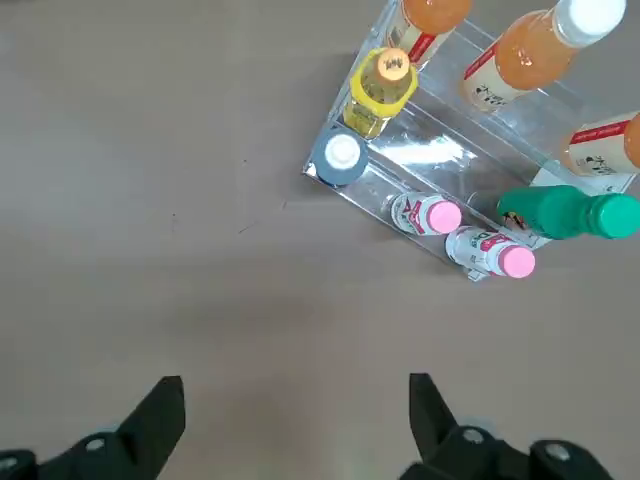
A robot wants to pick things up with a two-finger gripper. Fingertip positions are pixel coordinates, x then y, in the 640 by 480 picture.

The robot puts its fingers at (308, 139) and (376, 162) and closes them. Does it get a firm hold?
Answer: Yes

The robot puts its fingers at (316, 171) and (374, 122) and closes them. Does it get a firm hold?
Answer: No

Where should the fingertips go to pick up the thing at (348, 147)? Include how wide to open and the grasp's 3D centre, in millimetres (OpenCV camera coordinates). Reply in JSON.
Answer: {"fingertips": [[311, 139], [370, 170]], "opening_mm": 79, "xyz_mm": [24, -104, 464]}

